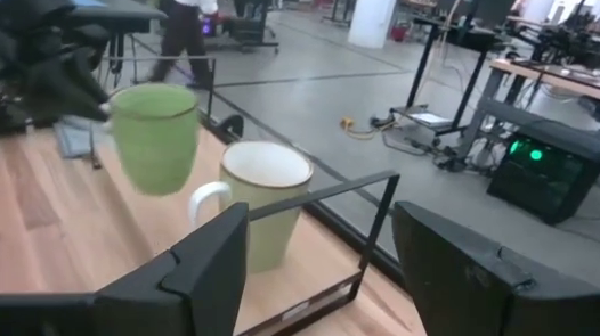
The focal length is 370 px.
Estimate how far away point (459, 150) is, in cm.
300.6
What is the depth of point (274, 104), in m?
3.561
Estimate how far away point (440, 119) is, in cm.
351.0
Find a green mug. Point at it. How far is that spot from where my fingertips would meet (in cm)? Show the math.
Where the fingertips would meet: at (321, 214), depth ≈ 10.9 cm
Green mug: at (154, 134), depth ≈ 36.0 cm
Forward = object depth − fingertip depth = 36.0 − 10.9 = 25.1 cm
Right of the fingertips ≈ -13.9 cm
Down from the fingertips ≈ -3.4 cm
Total distance = √(forward² + right² + down²) = √(25.1² + (-13.9)² + (-3.4)²) = 28.9 cm
